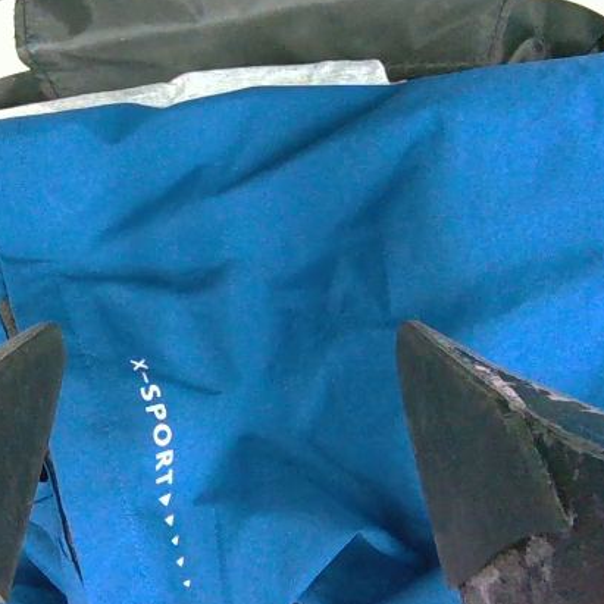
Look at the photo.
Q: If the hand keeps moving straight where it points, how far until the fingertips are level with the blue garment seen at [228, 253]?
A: 88 mm.
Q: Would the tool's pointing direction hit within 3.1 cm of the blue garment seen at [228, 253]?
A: no
